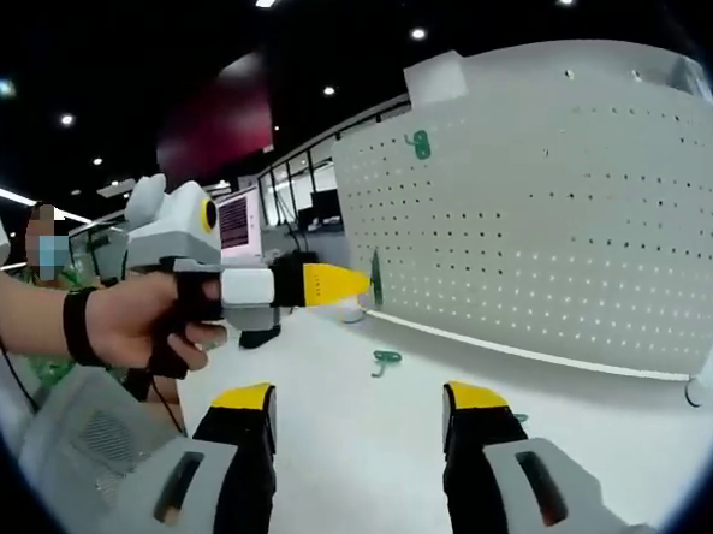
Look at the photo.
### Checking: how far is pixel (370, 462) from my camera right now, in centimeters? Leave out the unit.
20.4

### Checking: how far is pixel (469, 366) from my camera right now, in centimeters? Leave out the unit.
32.2

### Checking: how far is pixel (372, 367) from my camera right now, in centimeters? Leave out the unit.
36.9

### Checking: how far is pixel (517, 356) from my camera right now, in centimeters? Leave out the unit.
30.7

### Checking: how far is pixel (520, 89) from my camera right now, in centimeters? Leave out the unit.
20.2

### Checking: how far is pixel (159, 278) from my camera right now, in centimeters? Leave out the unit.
12.8

